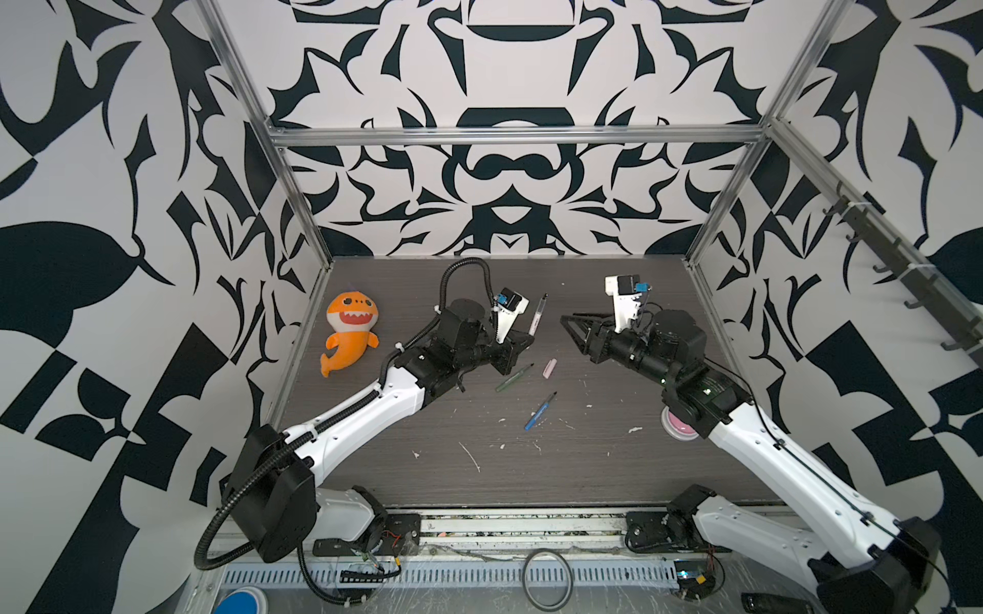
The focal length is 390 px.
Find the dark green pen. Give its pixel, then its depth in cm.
(505, 384), 95.8 cm
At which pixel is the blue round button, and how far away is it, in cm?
(240, 599), 66.6 cm
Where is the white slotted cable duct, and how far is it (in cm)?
(542, 576), 70.9 cm
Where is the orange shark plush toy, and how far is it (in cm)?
(351, 316), 98.5 cm
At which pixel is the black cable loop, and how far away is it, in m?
(572, 580), 0.690 m
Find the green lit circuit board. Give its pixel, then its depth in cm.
(690, 574), 71.7 cm
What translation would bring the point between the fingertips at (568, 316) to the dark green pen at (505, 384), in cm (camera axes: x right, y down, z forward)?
-10.5, 17.7, 25.4
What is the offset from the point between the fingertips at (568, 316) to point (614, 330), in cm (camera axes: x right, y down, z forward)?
5.8, 1.8, -8.4
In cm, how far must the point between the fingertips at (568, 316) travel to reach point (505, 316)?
11.5
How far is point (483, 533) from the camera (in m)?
0.763
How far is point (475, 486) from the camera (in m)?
0.816
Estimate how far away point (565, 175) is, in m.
1.074
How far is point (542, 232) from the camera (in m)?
1.212
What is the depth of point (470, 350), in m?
0.650
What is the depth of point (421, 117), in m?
0.945
